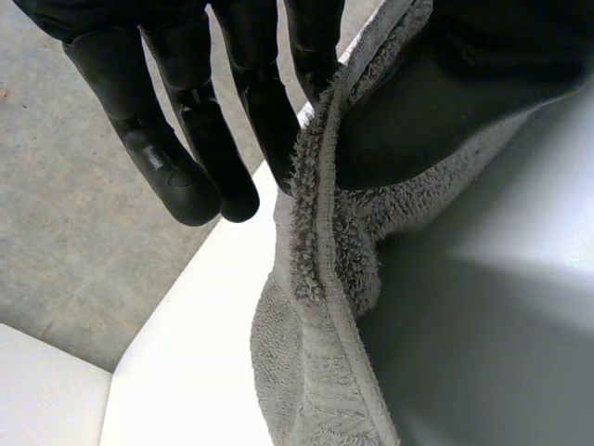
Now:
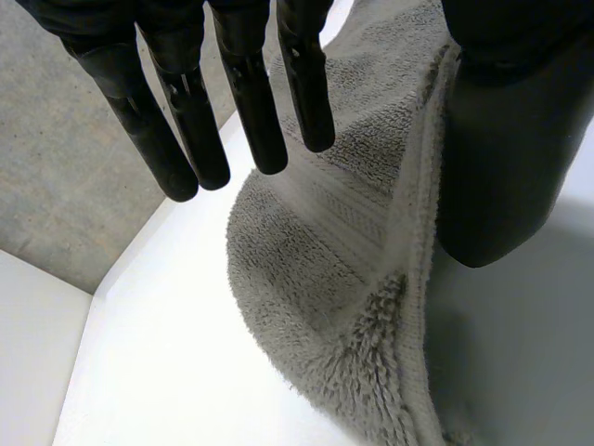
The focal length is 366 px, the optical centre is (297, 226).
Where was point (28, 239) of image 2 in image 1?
[51, 322]
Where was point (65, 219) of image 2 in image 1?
[87, 300]
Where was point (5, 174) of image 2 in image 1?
[33, 261]
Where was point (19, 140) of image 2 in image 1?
[46, 230]
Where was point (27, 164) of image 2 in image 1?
[53, 251]
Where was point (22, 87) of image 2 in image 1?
[52, 182]
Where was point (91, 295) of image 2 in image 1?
[111, 373]
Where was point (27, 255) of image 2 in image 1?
[50, 337]
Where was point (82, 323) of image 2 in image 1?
[103, 405]
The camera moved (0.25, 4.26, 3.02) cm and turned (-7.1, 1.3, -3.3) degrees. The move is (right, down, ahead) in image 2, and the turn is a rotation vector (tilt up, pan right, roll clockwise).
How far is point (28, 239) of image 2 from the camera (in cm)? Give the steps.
Same point in image 1: (51, 322)
Lens distortion: small
Corrected for the turn = (51, 322) rotated by (7.1, -1.3, 3.3) degrees = (41, 262)
Parallax in y = 262 - 239 = 23 px
Pixels from centre = 262 - 226 = 36 px
Depth = (focal length * move down - pixels from centre * move ahead) / parallax = (366 * 4.26 - 36 * 3.02) / 23 = (1559.16 - 108.72) / 23 = 1450.44 / 23 = 63.1 cm
